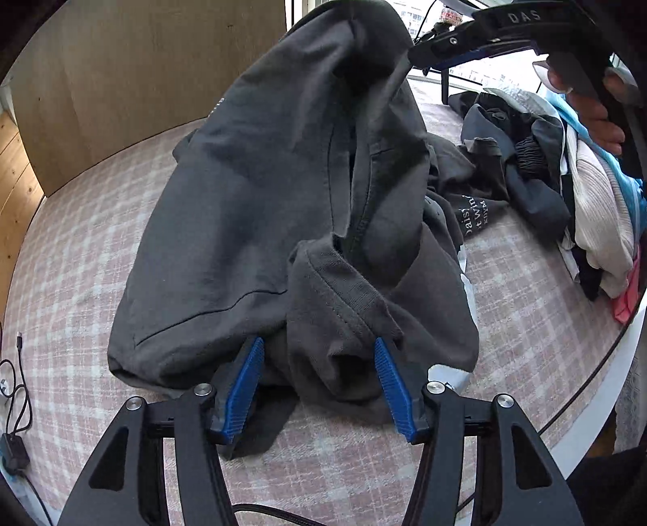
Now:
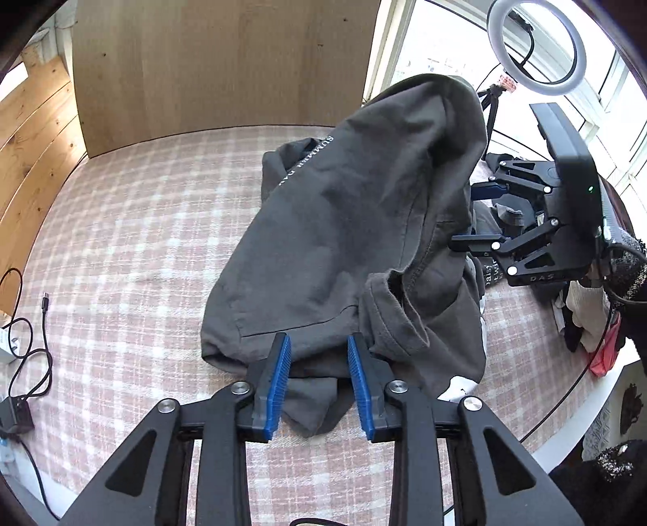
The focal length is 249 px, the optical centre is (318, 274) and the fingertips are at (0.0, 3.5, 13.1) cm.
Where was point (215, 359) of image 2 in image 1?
[121, 374]
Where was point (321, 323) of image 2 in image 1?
[222, 315]
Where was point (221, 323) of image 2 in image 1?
[122, 333]
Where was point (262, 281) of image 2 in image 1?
[159, 275]
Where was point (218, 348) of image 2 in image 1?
[118, 361]
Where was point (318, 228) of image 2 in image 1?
[218, 199]
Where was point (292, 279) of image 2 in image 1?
[189, 267]
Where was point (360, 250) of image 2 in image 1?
[272, 213]
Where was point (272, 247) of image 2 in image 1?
[169, 233]
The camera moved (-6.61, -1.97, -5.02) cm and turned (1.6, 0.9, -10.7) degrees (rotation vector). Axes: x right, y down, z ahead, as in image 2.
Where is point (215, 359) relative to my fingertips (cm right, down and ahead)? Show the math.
Match in image 1: (121, 374)
Lens distortion: too large to triangulate
Estimated depth ≈ 18.2 cm
Right of the camera ≈ -8.4 cm
Down from the camera ≈ 6.9 cm
Offset = (right, down, depth) − fingertips = (-8.4, 6.9, 18.2) − (0.0, 3.5, 13.1) = (-8.4, 3.4, 5.1) cm
Would closing now pinch that exact spot? no
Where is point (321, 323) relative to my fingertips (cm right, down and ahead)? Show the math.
Match in image 1: (222, 315)
Lens distortion: small
Corrected for the turn = (222, 315) rotated by (-1.6, -0.9, 10.7) degrees = (210, 303)
Shift in x = 210 − 321 = -111 px
Pixels from centre = 210 − 318 = -108 px
Depth = (focal length × move right − pixels from centre × move ahead) ÷ shift = (249 × (-6.61) − (-108) × (-5.02)) ÷ (-111) = (-1645.89 − 542.16) ÷ (-111) = -2188.05 ÷ (-111) = 19.7 cm
Right of the camera = (x − centre x) × depth ÷ focal length = (321 − 318) × 19.7 ÷ 249 = 0.2 cm
Down from the camera = (y − centre y) × depth ÷ focal length = (323 − 274) × 19.7 ÷ 249 = 3.9 cm
Offset = (right, down, depth) − fingertips = (0.2, 3.9, 19.7) − (0.0, 3.5, 13.1) = (0.2, 0.4, 6.6) cm
Would closing now pinch that exact spot? no
